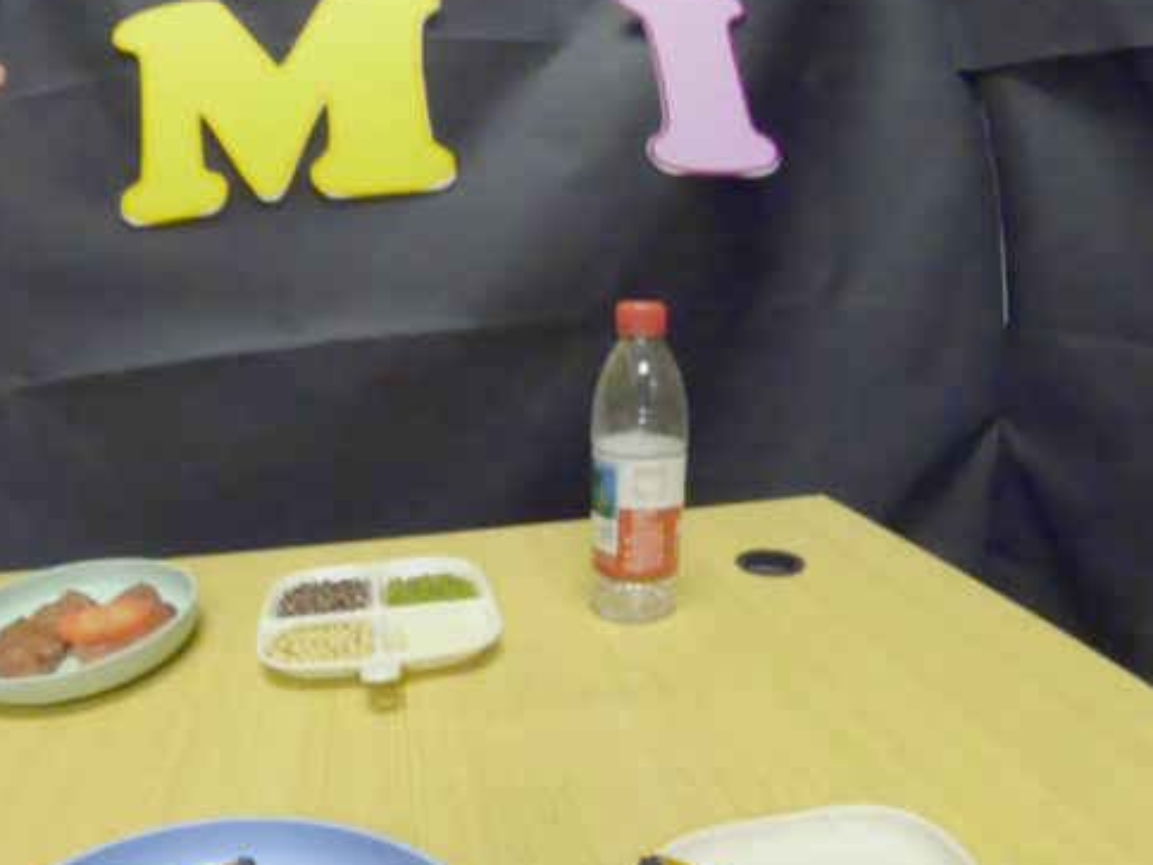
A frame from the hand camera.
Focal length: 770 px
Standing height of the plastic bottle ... 23.4 cm
